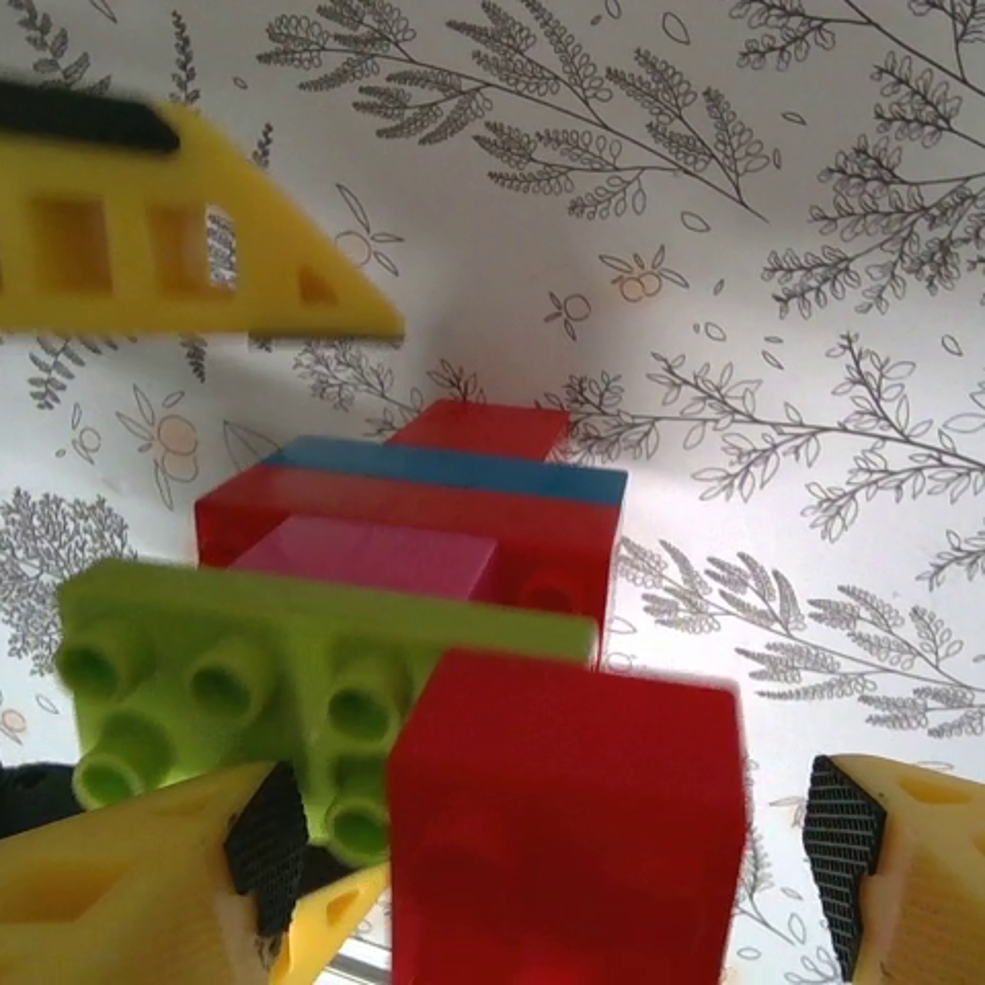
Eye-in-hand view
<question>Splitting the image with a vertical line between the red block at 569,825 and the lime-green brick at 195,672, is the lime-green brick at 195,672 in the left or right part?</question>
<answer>left</answer>
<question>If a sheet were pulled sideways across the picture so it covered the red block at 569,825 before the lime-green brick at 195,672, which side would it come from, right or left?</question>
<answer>right</answer>
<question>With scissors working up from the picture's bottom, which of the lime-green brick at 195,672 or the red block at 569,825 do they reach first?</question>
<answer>the red block</answer>
